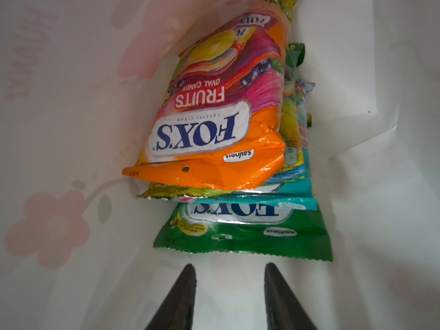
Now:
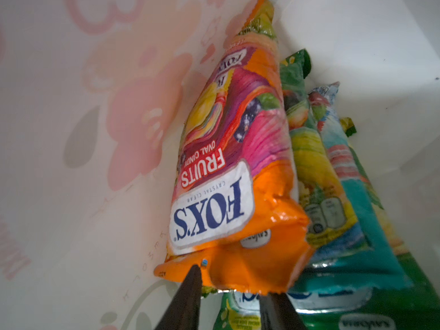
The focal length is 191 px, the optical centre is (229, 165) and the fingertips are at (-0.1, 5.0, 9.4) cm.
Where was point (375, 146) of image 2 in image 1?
[319, 141]
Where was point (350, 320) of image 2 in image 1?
[271, 230]
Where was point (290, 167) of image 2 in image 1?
[279, 115]
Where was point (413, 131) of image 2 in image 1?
[344, 138]
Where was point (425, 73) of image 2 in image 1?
[365, 105]
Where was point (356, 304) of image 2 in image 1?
[279, 221]
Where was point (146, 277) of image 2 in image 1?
[115, 170]
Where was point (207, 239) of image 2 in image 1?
[192, 152]
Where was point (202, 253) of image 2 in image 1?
[183, 162]
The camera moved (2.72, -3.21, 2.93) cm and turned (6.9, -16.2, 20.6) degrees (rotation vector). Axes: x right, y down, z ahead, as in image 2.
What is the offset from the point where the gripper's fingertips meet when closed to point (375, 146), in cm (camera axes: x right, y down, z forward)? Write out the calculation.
Same point in image 1: (319, 141)
Lens distortion: small
Without the rotation = (319, 141) rotated by (-6.9, 16.2, -20.6) degrees = (380, 116)
Parallax in y = 116 - 146 = -30 px
Pixels from centre = 116 - 165 = -49 px
Depth = (focal length * move down - pixels from centre * move ahead) / parallax = (191 * (-3.21) - (-49) * 2.93) / (-30) = (-613.11 - (-143.57)) / (-30) = -469.54 / (-30) = 15.7 cm
Right of the camera ≈ 12.1 cm
Down from the camera ≈ -1.4 cm
From the fingertips = (right, down, depth) - fingertips = (12.1, -1.4, 15.7) - (-0.1, 5.0, 9.4) = (12.2, -6.4, 6.3) cm
Would the fingertips close on that exact spot? no
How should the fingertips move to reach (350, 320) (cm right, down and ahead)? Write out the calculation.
Same point in image 1: (271, 230)
Lens distortion: small
Without the rotation = (271, 230) rotated by (-6.9, 16.2, -20.6) degrees = (366, 234)
Parallax in y = 234 - 320 = -86 px
Pixels from centre = 234 - 165 = 69 px
Depth = (focal length * move down - pixels from centre * move ahead) / parallax = (191 * (-3.21) - 69 * 2.93) / (-86) = (-613.11 - 202.17) / (-86) = -815.28 / (-86) = 9.5 cm
Right of the camera ≈ 6.0 cm
Down from the camera ≈ 7.3 cm
From the fingertips = (right, down, depth) - fingertips = (6.0, 7.3, 9.5) - (-0.1, 5.0, 9.4) = (6.1, 2.3, 0.1) cm
Would the fingertips close on that exact spot? no
